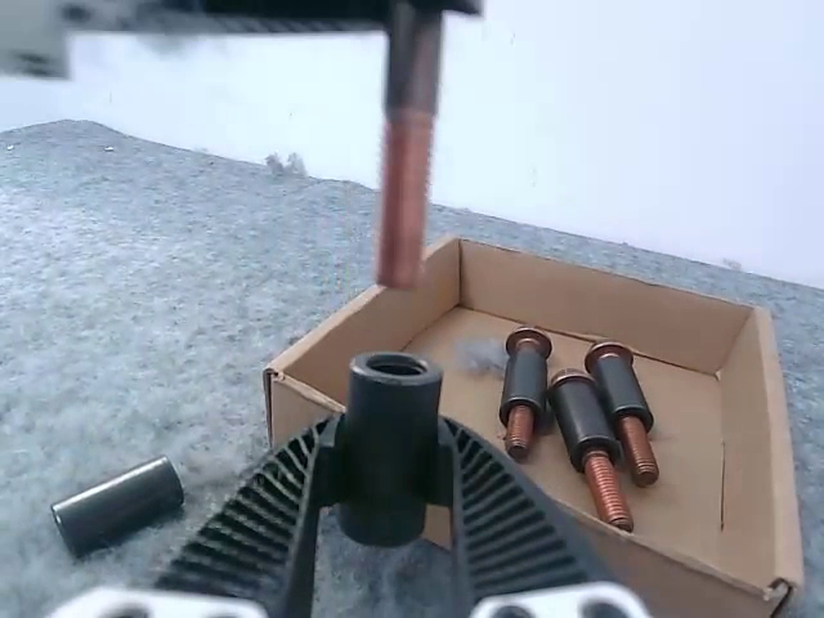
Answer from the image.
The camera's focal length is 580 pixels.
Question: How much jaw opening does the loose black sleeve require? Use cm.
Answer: 1.9

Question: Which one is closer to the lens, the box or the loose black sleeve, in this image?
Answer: loose black sleeve

